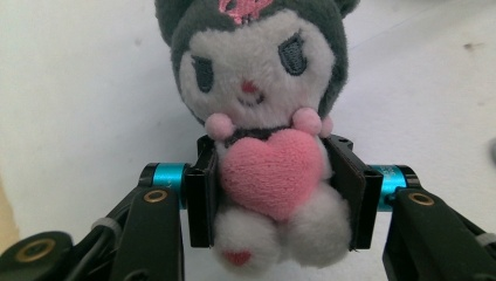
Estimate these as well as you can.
### Quick check: is the pink heart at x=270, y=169 less than 0.5 in wide?
a: Yes
b: No
b: No

### Relative to the photo, should the pink heart be pushed down or up so it arrives at the plush toy?
a: up
b: down
a: up

